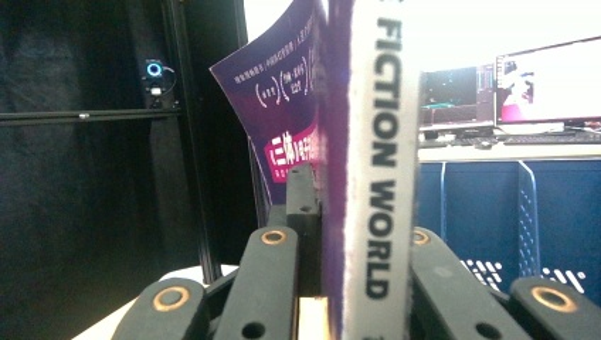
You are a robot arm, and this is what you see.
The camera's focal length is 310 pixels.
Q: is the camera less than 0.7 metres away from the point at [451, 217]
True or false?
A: true
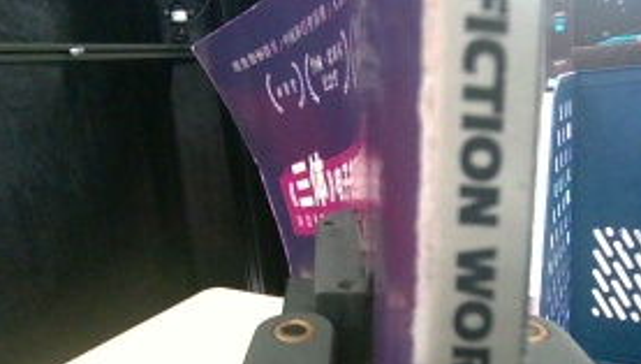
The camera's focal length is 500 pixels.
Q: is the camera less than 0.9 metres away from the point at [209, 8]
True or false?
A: false
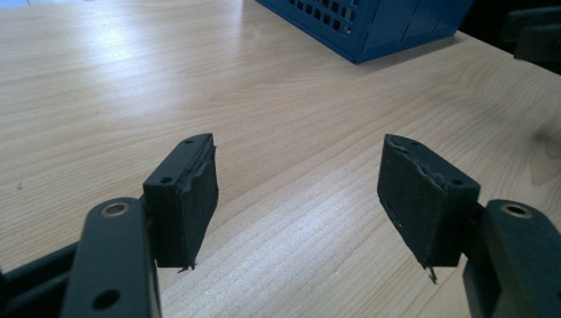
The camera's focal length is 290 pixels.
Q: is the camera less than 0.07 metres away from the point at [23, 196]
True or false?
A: false
